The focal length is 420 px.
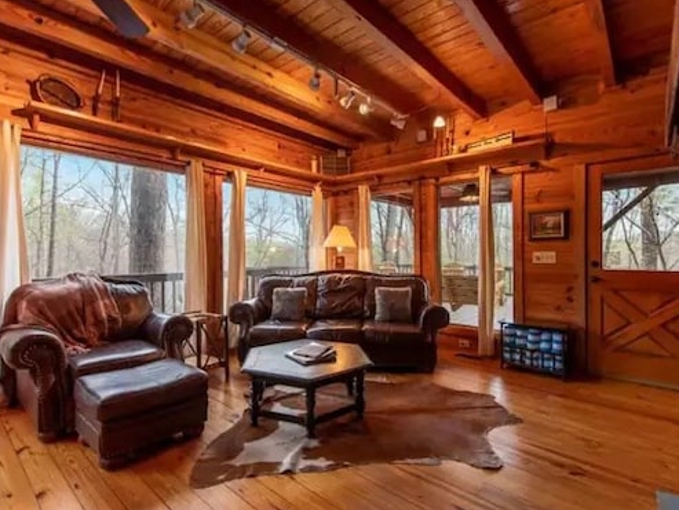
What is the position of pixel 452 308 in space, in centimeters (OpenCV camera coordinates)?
(145, 69, 531)

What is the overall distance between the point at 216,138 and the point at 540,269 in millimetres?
3847

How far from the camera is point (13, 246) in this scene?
325 cm

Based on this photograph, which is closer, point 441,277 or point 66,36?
point 66,36

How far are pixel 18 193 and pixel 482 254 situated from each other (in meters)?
4.37

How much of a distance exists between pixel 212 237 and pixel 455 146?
10.1 feet

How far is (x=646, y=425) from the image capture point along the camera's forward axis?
281 centimetres

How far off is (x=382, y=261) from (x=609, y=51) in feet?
11.5

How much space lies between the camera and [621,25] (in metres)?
3.36

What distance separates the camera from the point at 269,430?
271 centimetres

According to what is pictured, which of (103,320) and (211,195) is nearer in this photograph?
(103,320)

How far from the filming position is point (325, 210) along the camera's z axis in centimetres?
613

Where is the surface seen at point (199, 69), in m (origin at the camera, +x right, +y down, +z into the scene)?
(-1.37, -1.80, 4.11)

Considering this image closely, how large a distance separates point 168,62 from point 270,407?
3205mm

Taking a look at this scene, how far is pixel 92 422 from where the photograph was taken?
91.1 inches

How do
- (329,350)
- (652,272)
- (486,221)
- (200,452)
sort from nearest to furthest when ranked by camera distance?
1. (200,452)
2. (329,350)
3. (652,272)
4. (486,221)

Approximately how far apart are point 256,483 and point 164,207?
348 centimetres

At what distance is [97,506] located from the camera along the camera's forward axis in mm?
1912

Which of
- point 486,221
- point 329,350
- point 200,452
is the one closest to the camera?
point 200,452

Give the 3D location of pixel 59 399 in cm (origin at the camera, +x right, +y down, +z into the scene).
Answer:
(-178, 92, 263)

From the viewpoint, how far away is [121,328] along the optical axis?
11.2ft

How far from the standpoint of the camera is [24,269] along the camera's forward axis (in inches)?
129

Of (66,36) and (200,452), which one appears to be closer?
(200,452)
